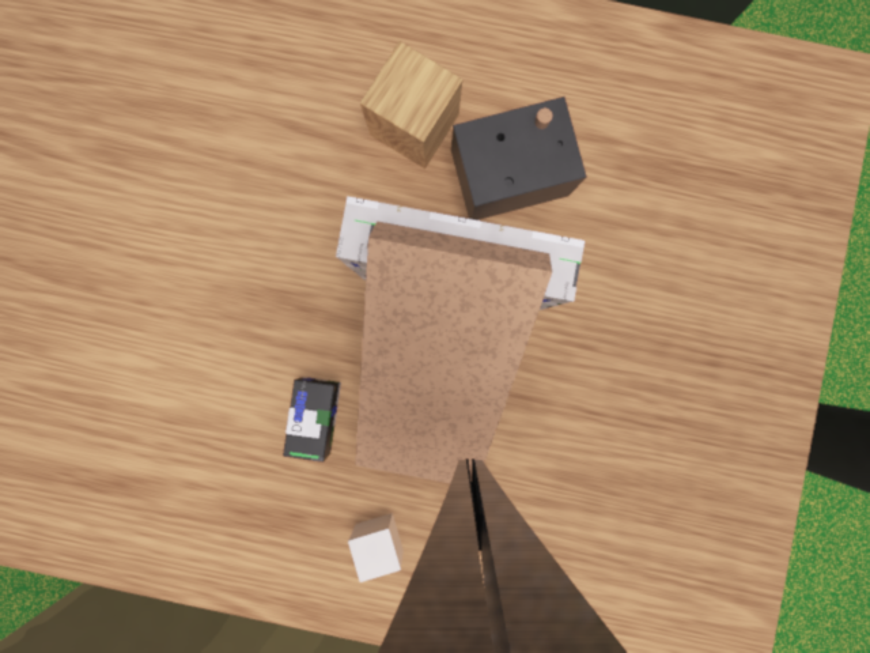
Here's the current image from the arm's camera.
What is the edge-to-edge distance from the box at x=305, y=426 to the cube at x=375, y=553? 0.06 meters
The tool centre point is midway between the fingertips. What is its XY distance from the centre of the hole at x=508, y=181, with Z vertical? 0.15 meters
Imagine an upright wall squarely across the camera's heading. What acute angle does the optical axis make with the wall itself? 2 degrees
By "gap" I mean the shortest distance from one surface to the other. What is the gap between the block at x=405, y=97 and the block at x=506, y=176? 0.01 meters
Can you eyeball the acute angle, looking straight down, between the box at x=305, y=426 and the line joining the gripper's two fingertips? 82 degrees
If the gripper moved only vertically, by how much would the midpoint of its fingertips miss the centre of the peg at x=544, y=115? 0.20 meters
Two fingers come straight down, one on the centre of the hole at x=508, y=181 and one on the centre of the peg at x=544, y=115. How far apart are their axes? 0.05 meters
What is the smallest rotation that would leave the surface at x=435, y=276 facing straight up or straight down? 40 degrees
